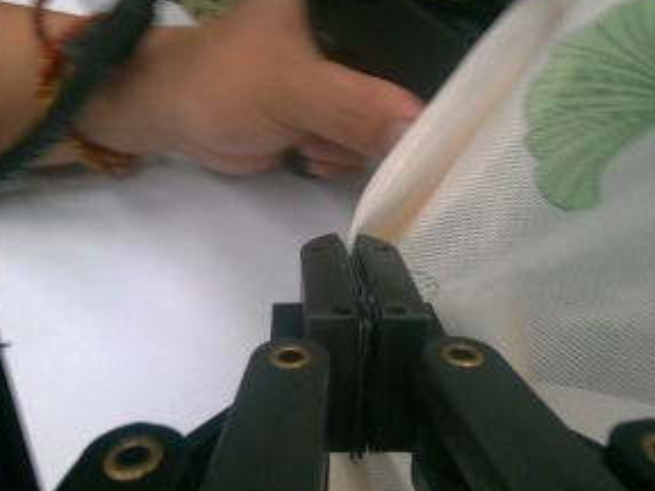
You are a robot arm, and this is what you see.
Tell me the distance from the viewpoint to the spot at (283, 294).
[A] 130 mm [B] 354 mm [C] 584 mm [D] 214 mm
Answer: [D] 214 mm
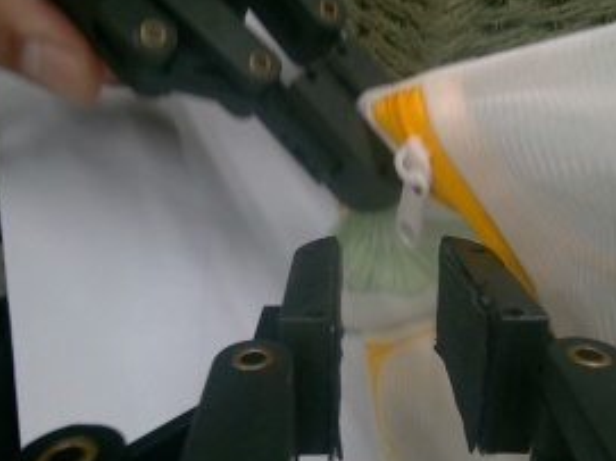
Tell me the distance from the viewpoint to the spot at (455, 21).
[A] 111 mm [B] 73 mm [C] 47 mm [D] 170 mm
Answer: [D] 170 mm
